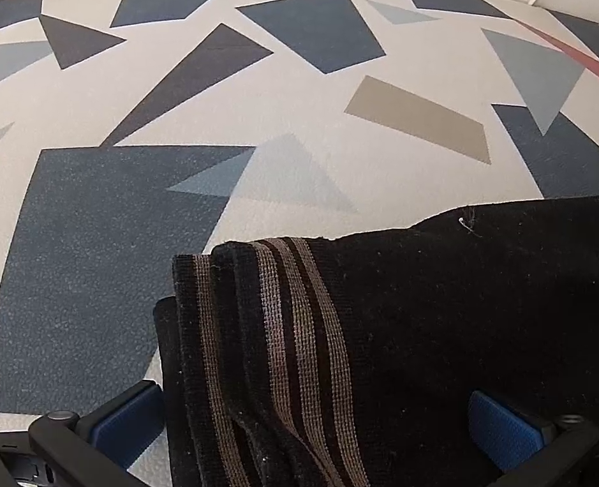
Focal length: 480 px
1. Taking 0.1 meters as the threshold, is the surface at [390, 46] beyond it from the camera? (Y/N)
Y
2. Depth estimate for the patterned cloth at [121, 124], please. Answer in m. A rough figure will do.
I'd estimate 0.26 meters.
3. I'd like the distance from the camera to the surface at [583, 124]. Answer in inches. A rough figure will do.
It's roughly 12 inches from the lens.
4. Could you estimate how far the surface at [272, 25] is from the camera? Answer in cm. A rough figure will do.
35 centimeters from the camera.
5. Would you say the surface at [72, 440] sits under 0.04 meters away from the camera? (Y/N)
N
